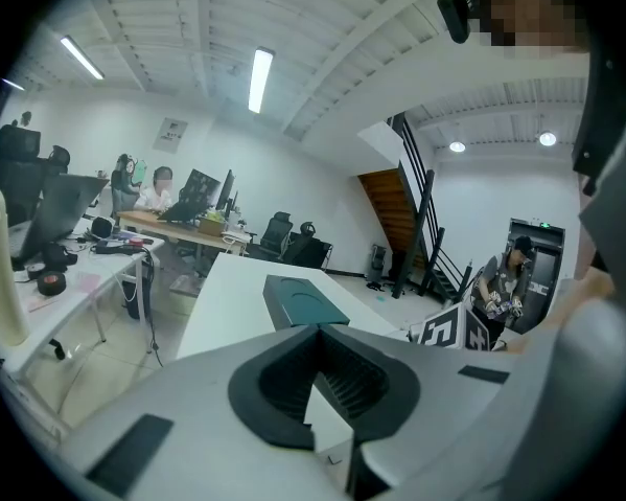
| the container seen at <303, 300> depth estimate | 430 mm |
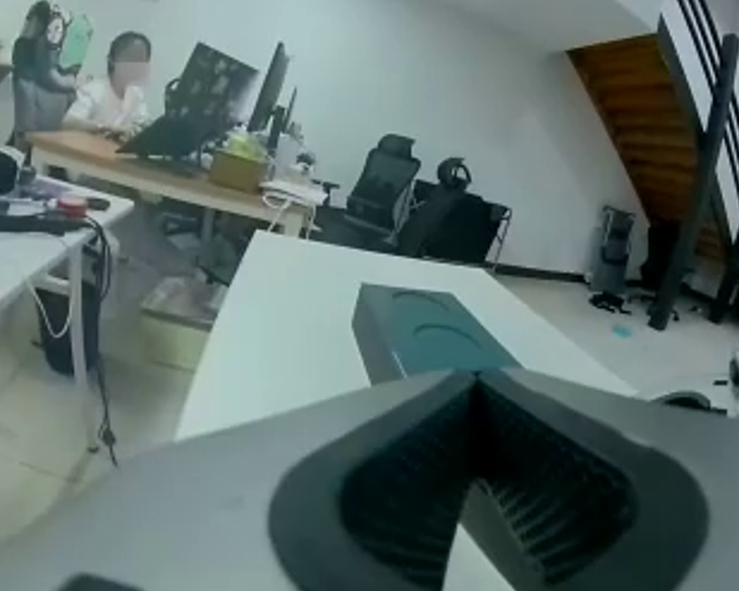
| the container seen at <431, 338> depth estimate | 486 mm |
